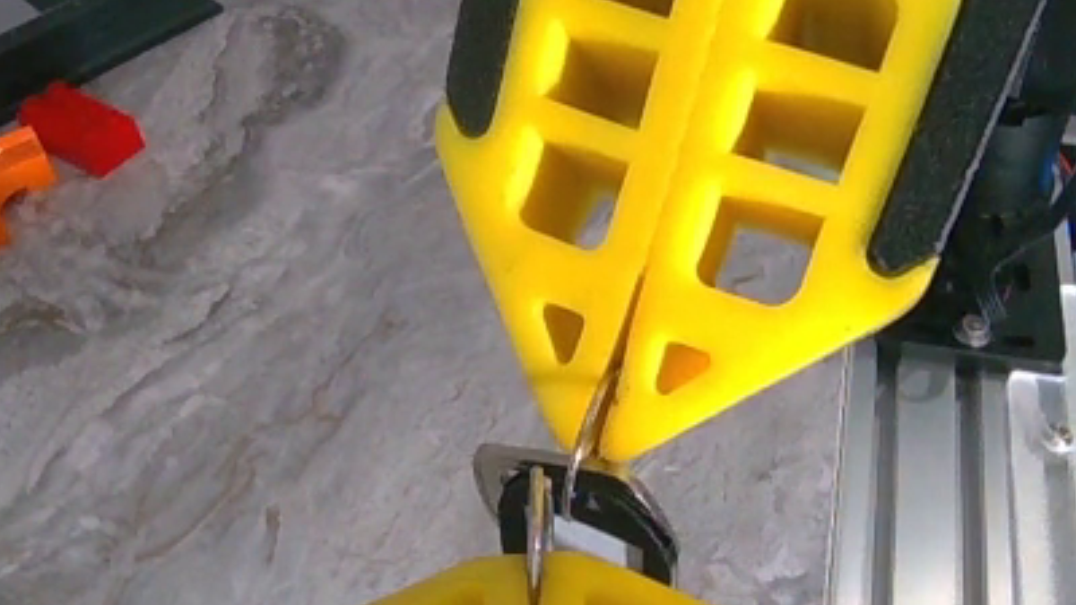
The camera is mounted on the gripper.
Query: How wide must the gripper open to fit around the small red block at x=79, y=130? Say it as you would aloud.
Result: Four centimetres.
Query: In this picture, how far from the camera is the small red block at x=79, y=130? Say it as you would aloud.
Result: Fifty-five centimetres.
